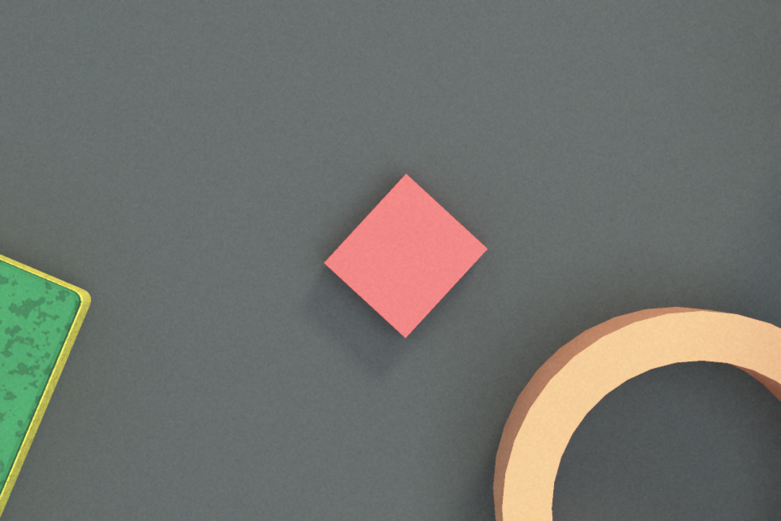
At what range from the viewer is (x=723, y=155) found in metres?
0.587

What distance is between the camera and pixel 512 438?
0.549 m

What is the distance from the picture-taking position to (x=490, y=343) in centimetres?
58.7

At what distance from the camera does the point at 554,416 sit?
53.9 cm

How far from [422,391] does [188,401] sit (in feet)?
0.214

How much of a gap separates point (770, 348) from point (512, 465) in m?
0.072

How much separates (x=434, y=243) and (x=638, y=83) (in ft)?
0.242

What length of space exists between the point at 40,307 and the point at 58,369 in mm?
23

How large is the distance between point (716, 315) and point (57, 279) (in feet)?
0.590

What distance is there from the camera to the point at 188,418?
587mm

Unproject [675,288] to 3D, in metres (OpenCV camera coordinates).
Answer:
(0.079, 0.008, 0.587)

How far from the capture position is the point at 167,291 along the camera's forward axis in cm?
58.7

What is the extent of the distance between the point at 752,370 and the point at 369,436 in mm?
108

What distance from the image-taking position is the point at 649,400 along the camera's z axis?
58.7 centimetres

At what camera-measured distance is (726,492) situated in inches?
23.11

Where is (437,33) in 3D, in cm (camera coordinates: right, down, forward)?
(1.3, -6.3, 58.7)

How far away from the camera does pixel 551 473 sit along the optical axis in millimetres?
539

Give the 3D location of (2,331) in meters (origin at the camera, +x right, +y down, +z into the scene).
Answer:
(-0.103, 0.019, 0.562)
